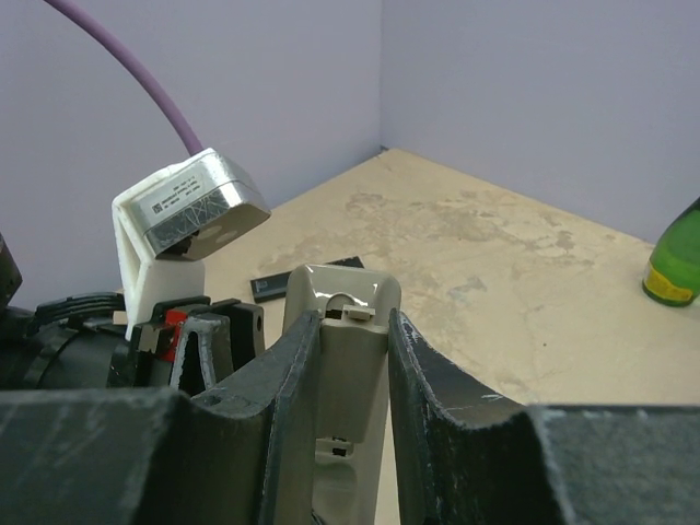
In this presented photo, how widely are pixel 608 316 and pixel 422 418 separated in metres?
0.54

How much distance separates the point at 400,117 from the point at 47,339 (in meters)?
0.78

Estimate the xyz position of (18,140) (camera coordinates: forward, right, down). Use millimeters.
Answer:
(459, -368, -139)

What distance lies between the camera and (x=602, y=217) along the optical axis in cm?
66.2

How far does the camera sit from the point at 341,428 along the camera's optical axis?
15.9cm

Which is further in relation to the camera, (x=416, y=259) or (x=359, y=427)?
(x=416, y=259)

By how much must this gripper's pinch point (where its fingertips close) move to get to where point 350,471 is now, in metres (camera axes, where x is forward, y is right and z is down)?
(0.024, -0.002, 0.064)

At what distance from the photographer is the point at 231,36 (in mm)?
581

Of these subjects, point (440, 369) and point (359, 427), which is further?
point (359, 427)

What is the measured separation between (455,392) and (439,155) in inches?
31.34

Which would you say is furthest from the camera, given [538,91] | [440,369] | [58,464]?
[538,91]

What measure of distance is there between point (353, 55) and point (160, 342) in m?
0.73

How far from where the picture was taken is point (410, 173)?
80.2 centimetres

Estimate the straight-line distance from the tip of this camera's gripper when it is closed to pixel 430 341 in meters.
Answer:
0.36

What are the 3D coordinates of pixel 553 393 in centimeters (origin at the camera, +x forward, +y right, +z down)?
(44.0, 20.1, 12.8)

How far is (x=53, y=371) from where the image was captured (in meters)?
0.17

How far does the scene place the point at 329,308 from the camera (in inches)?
6.94

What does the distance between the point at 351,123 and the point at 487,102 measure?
25.6cm

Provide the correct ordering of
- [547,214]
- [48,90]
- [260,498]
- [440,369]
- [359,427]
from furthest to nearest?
[547,214] > [48,90] > [359,427] > [440,369] > [260,498]

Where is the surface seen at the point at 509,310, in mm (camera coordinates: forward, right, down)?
(532, 186, 51)

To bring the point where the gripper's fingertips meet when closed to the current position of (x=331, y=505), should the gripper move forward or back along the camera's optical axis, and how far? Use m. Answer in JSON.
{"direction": "forward", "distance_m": 0.024}

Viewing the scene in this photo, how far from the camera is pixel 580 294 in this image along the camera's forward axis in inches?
21.60

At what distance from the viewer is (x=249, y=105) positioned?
64.8cm

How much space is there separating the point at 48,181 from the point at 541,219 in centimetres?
67.7

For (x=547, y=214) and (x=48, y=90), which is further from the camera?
(x=547, y=214)

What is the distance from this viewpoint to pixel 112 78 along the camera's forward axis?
0.50 m

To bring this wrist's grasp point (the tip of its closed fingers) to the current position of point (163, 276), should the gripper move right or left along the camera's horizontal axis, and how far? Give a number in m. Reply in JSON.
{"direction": "left", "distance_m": 0.075}
